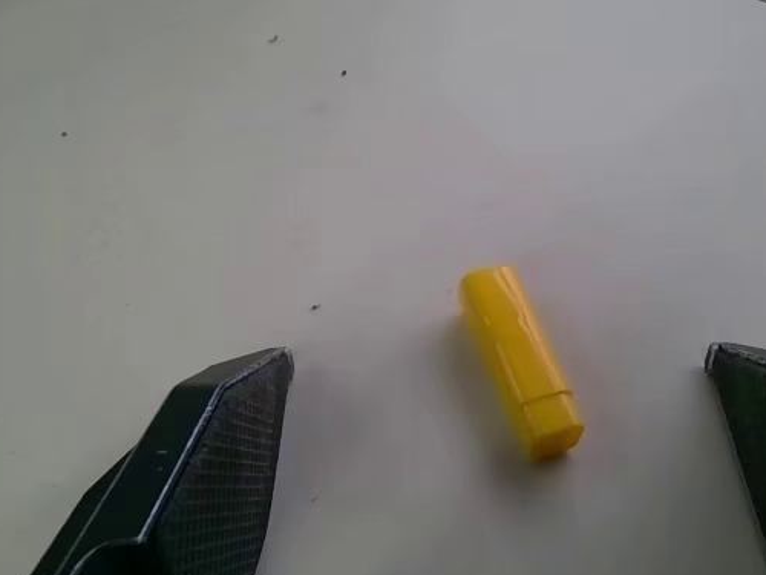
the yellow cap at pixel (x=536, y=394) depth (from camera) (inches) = 3.7
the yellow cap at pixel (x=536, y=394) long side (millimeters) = 34
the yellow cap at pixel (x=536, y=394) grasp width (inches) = 0.4
